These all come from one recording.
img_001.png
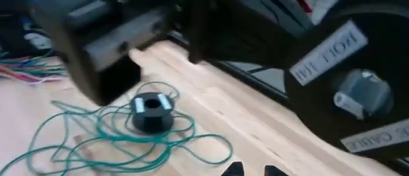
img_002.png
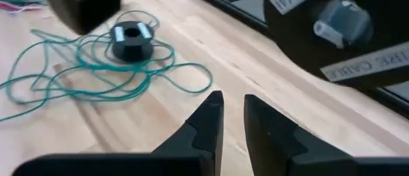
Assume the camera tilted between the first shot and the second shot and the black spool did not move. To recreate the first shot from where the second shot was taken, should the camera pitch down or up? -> Up.
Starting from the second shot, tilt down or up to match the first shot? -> Up.
